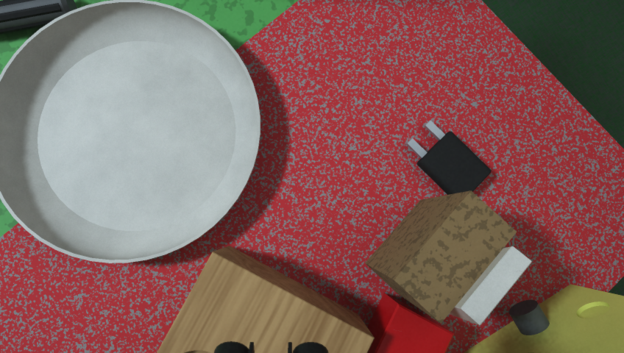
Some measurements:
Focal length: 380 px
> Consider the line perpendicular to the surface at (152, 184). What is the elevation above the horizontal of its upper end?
90°
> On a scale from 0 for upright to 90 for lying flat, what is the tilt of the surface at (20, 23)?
24°
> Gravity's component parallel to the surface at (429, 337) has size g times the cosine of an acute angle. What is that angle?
90°
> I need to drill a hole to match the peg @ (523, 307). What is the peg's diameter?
0.022 meters
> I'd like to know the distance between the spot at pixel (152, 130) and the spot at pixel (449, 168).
0.244 meters
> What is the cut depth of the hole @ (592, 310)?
0.003 meters
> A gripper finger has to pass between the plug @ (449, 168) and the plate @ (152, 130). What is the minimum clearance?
0.120 meters
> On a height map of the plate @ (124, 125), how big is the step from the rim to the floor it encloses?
0.025 meters
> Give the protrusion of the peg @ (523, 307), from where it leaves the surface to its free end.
0.016 meters
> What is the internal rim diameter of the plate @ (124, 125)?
0.199 meters
